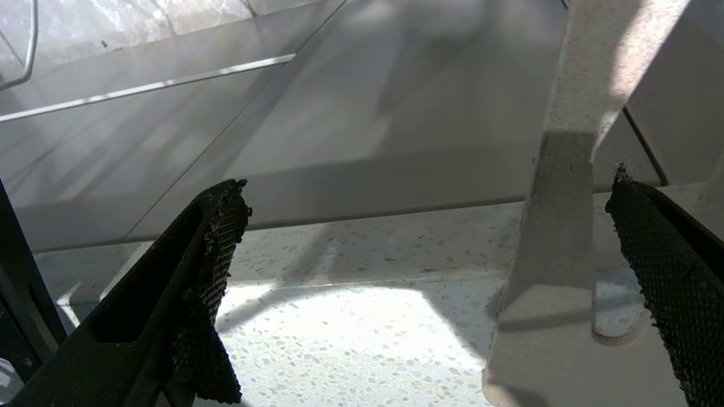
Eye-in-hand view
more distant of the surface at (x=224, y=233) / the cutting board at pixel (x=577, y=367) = cutting board at pixel (x=577, y=367)
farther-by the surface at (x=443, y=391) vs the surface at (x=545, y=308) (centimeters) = 4.7
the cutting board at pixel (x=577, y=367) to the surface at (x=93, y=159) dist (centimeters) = 43.4
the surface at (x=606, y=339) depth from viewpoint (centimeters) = 16.7
